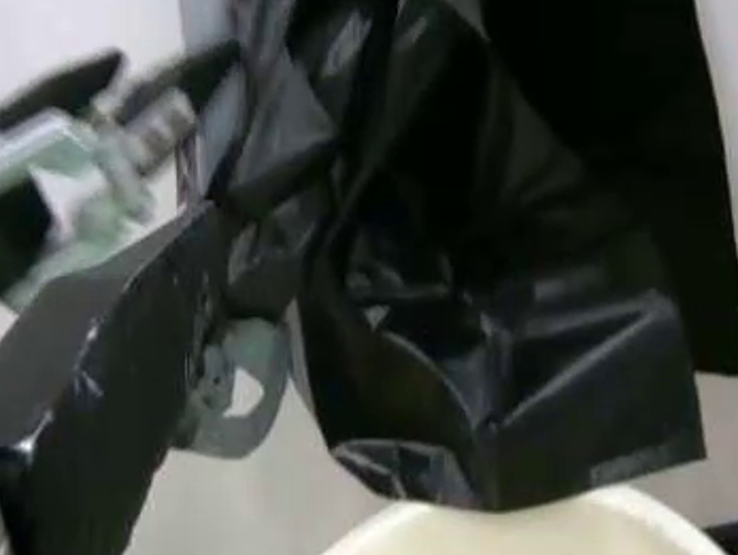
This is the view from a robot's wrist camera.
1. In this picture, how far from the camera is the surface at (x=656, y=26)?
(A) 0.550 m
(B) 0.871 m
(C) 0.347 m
C
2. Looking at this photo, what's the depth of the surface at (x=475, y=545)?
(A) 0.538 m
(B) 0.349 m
B
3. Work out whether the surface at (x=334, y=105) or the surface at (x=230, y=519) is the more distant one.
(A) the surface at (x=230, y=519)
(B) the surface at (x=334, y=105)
A
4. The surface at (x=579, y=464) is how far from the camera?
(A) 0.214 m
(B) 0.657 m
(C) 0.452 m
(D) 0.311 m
D
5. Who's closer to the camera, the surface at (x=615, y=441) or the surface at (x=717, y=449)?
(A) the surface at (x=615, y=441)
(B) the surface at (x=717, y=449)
A
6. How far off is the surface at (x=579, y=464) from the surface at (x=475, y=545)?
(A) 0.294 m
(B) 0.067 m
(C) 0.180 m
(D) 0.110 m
B
